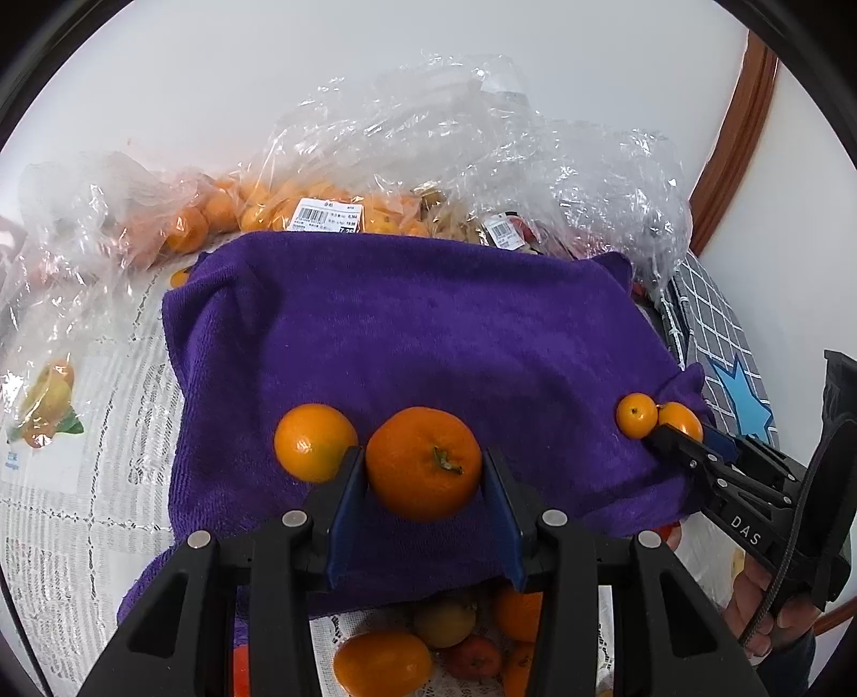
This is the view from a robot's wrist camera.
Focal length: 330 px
Given the purple towel near (531, 349) and the large orange near (423, 458), return the one farther from the camera.

the purple towel

Looking at the picture, what's the actual width of the large orange near (423, 458) (inches)?

around 1.5 inches

Find the real distance, not the image one, between the purple towel near (531, 349) and the large orange near (423, 458). [inches]

around 6.0 inches

